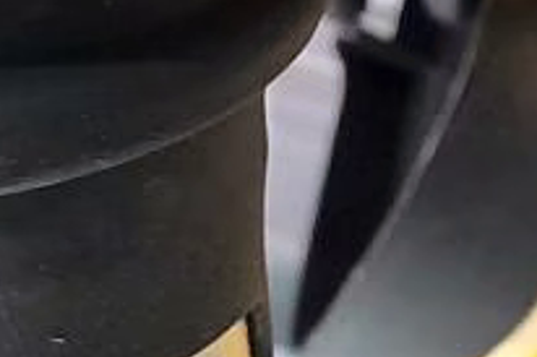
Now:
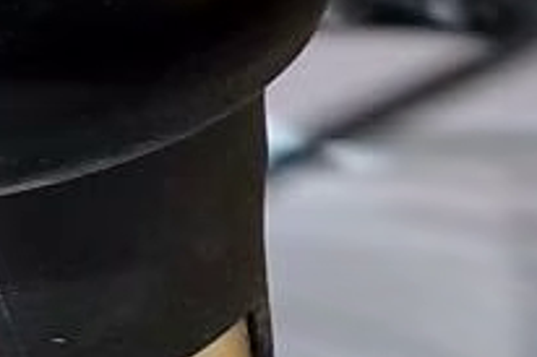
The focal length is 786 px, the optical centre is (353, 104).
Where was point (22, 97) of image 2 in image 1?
on the gripper
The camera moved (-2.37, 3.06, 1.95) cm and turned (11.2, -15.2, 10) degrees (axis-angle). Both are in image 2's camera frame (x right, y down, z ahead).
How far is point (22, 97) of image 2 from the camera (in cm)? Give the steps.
Same point in image 1: it moves with the camera, so can't triangulate
Estimated depth: about 6.0 cm
